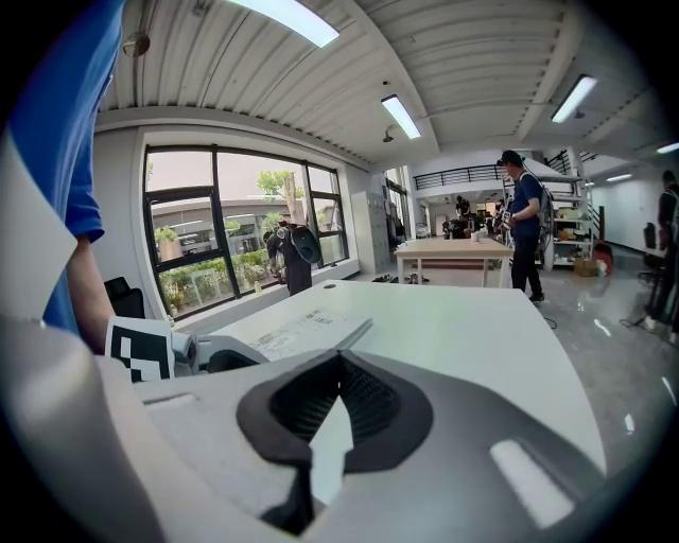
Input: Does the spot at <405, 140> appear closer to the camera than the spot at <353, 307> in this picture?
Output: no
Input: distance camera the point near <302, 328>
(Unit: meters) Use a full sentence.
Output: The distance between the lens and the point near <302, 328> is 0.38 m.
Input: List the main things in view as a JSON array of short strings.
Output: ["gripper", "white table", "stack of papers", "black and white marker card", "window", "ceiling lights", "wooden-topped table", "shelves", "people", "chair"]
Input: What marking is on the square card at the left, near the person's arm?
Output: A black and white block pattern
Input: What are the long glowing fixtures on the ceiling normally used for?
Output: They are normally used to light up the room.
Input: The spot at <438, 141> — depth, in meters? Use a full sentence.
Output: Seen from the camera, the spot at <438, 141> lies at a depth of 2.68 m.
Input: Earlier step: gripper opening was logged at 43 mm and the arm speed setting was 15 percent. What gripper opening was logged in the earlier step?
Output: The gripper opening was logged at 43 mm.
